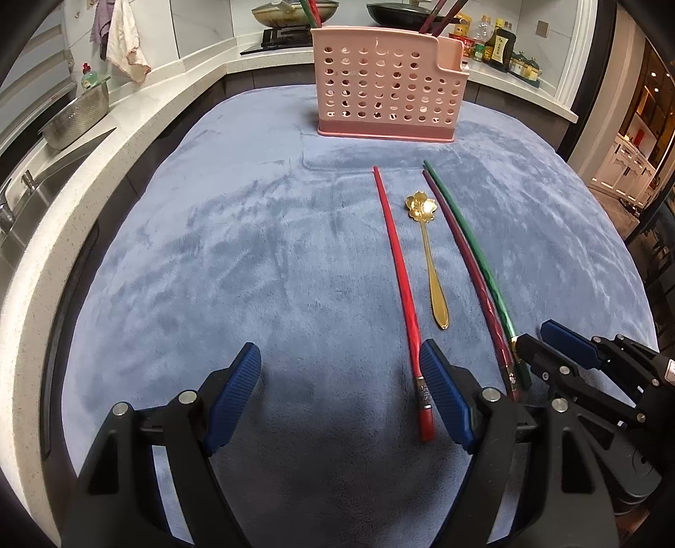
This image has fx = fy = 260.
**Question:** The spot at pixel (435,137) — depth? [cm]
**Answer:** ~29.0 centimeters.

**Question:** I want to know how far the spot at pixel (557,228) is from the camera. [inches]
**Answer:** ~8.2 inches.

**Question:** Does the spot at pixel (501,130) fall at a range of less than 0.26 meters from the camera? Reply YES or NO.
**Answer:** NO.

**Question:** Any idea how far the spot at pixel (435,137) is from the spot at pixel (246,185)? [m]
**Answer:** ~0.243 meters.

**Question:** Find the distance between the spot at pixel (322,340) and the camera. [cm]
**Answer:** ~15.6 centimeters.

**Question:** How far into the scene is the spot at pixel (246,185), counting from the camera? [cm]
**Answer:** ~23.6 centimeters.

